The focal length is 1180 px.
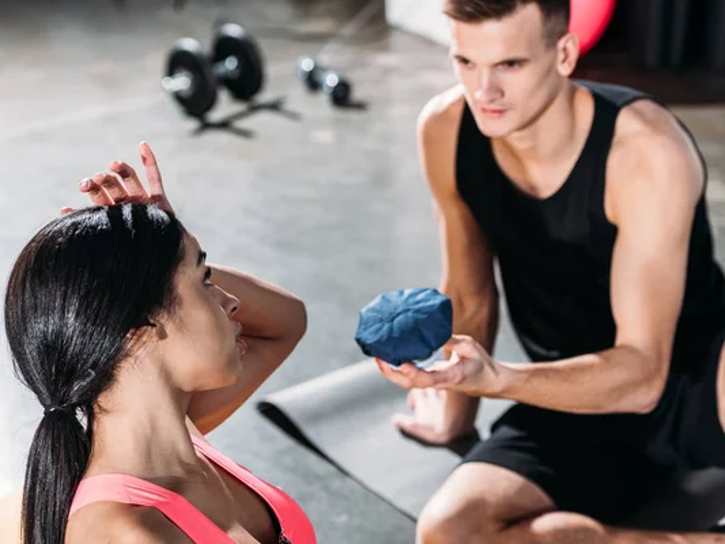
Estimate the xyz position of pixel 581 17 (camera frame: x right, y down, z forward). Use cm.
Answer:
(85, -99, 458)

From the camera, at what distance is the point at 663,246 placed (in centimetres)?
205

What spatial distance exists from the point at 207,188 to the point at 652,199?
91.4 inches

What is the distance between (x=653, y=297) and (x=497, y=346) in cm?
98

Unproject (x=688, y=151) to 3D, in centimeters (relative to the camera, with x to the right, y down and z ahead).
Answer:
(58, -21, 208)

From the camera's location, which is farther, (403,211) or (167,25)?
(167,25)

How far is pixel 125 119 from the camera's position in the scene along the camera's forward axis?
4.80 meters

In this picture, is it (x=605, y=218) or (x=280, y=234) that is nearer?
(x=605, y=218)

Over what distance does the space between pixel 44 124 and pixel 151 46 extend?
118 centimetres

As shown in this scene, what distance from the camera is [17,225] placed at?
3871 millimetres

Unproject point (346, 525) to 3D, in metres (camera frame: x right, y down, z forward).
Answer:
(-0.03, 0.51, 2.37)

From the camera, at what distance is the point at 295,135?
4.56 m

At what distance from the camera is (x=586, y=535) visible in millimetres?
2038

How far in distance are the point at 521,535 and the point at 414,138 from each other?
262cm

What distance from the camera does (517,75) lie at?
209 cm

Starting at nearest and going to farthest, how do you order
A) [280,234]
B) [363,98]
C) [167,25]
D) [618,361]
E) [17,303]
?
[17,303], [618,361], [280,234], [363,98], [167,25]

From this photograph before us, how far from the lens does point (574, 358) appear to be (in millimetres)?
2058

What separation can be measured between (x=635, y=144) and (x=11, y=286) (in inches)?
47.1

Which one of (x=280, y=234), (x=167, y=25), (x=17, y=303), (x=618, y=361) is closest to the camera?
(x=17, y=303)

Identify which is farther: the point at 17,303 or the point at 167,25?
the point at 167,25

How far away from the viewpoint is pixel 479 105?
211 centimetres

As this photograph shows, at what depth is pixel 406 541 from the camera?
2316mm

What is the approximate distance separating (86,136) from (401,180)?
4.42ft
